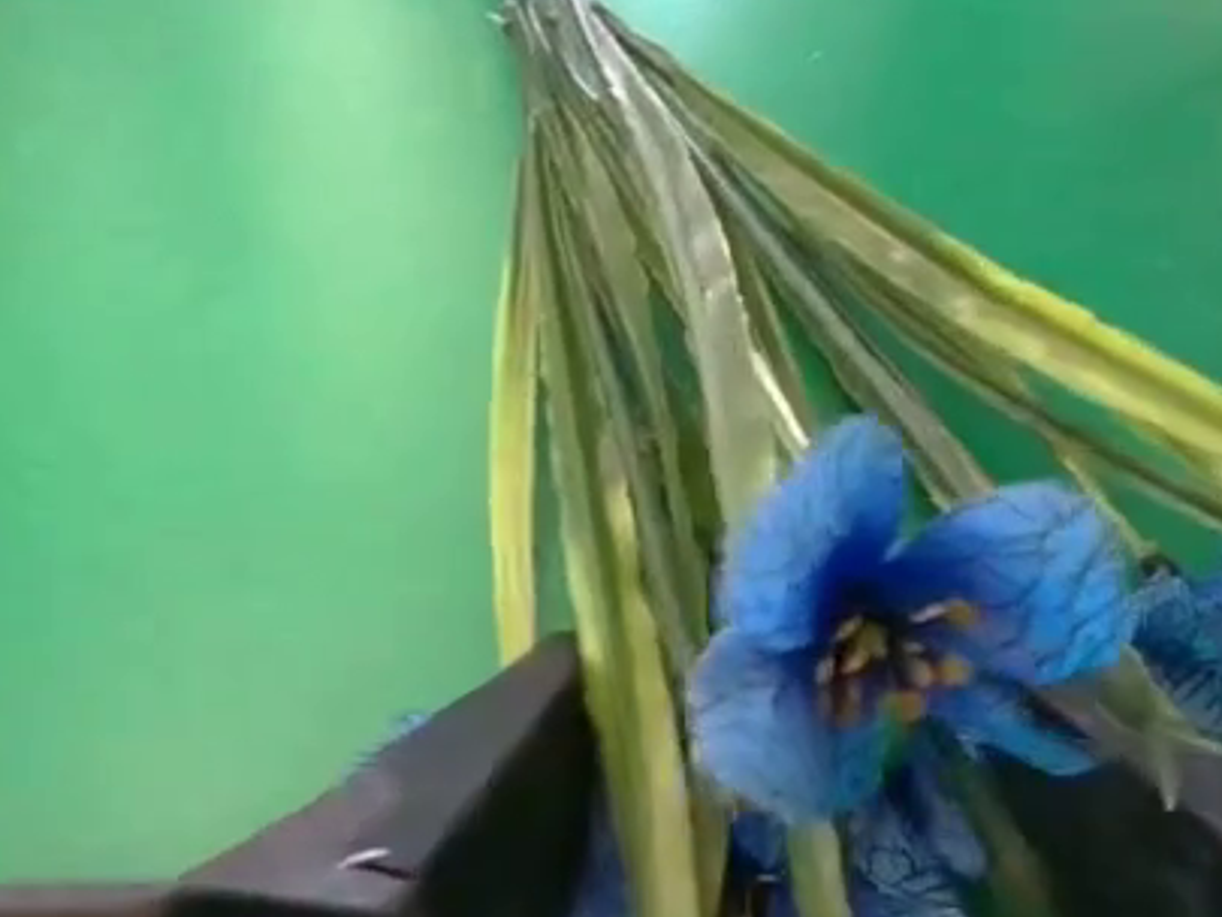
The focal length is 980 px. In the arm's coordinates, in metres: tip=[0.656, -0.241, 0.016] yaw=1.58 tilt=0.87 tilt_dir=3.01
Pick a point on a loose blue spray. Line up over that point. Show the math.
Loose blue spray: pixel (882, 631)
Spot straight below the gripper: (785, 689)
Error right in the image ≈ 0.001 m
Error up in the image ≈ -0.005 m (measured parallel to the ground, though from here the point appears above the landing spot)
Image right, in the arm's axes = (cos(yaw), sin(yaw)) = (cos(1.58), sin(1.58)) = (-0.009, 1.000)
Image up, in the arm's axes = (-sin(yaw), cos(yaw)) = (-1.000, -0.009)
Move = error right × image right + error up × image up = 0.001 × (-0.009, 1.000) + (-0.005) × (-1.000, -0.009) = (0.005, 0.001) m
New position = tip + move = (0.656, -0.241) + (0.005, 0.001) = (0.661, -0.240) m
Length of the move = √(0.005² + 0.001²) = 0.005 m
Lined up already (within 0.02 m)? 0.005 < 0.02, so yes
